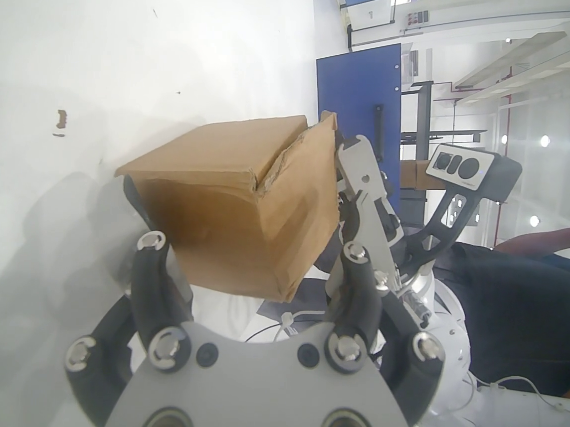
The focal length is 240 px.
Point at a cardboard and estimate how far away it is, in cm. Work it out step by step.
Location: (415, 178)
Opposite edges: (422, 160), (422, 189)
Size in pixels = 189 - 160 = 29 px
Physical size ≈ 8.7 cm
Depth = focal length × physical size / size in pixels = 240 × 8.7 / 29 = 72.0 cm
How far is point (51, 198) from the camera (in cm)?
9.7
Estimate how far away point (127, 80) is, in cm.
13.0
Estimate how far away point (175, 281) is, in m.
0.091
